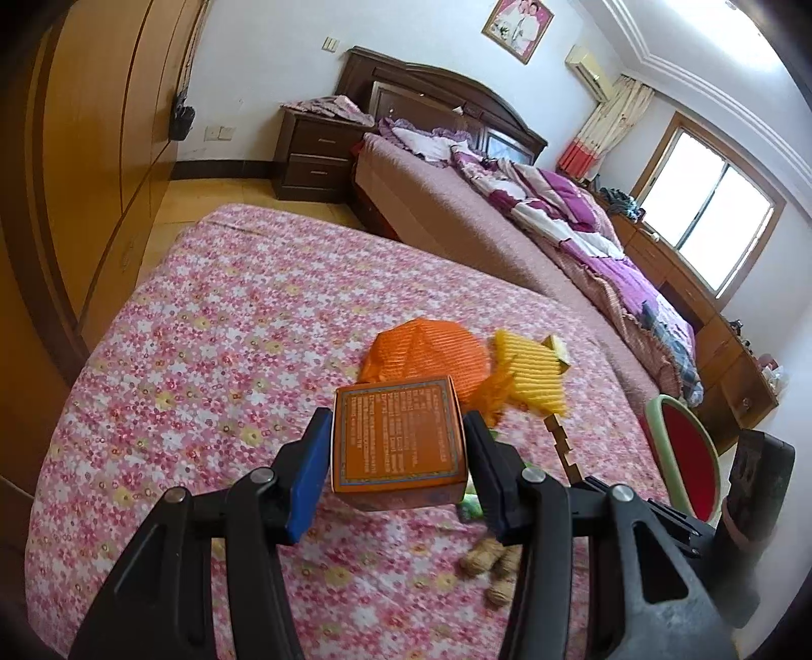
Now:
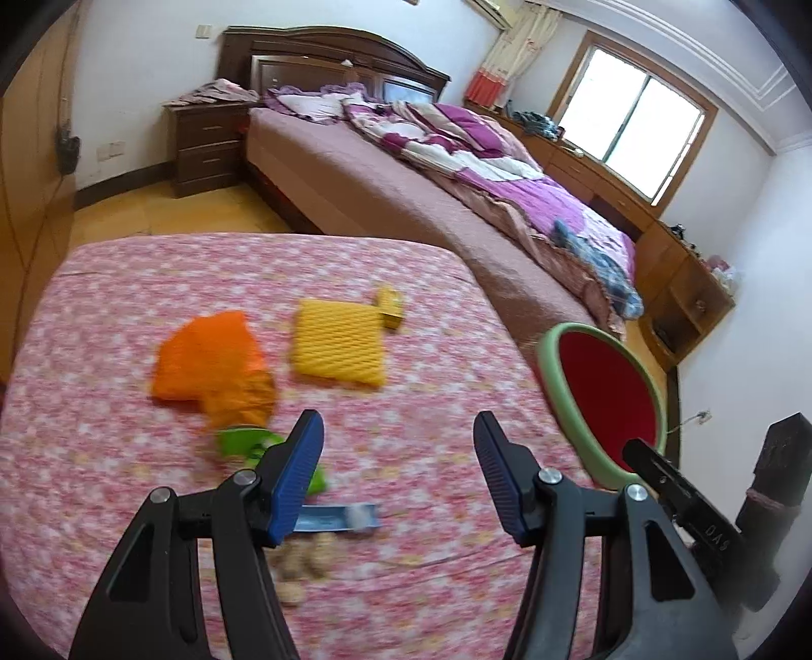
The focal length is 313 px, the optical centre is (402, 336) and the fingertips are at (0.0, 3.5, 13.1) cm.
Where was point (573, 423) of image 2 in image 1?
[674, 475]
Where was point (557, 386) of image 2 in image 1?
[663, 443]
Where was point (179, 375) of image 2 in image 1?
[405, 368]
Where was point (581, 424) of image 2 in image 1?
[679, 478]
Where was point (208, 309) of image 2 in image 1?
[409, 313]
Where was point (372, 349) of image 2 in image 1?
[557, 384]
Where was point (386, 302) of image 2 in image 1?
[558, 349]
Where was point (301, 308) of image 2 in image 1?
[499, 337]
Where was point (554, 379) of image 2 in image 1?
[661, 437]
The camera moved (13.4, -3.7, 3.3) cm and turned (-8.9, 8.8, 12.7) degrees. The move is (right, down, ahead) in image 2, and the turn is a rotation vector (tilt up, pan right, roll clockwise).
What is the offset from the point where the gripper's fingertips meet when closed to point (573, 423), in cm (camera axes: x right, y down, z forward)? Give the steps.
In image 1: (674, 475)
Lens distortion: too large to triangulate
Estimated depth ≈ 27.3 cm
Right of the camera ≈ 17.3 cm
Down from the camera ≈ 8.9 cm
Offset = (right, down, depth) - fingertips = (17.3, 8.9, 27.3) - (0.0, 3.5, 13.1) = (17.3, 5.4, 14.2) cm
Is that point where the fingertips would close? no
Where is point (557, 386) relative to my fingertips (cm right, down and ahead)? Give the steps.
In image 1: (663, 443)
Lens distortion: too large to triangulate
Estimated depth ≈ 29.8 cm
Right of the camera ≈ 16.3 cm
Down from the camera ≈ 5.3 cm
Offset = (right, down, depth) - fingertips = (16.3, 5.3, 29.8) - (0.0, 3.5, 13.1) = (16.3, 1.8, 16.7) cm
Is that point where the fingertips would close? no
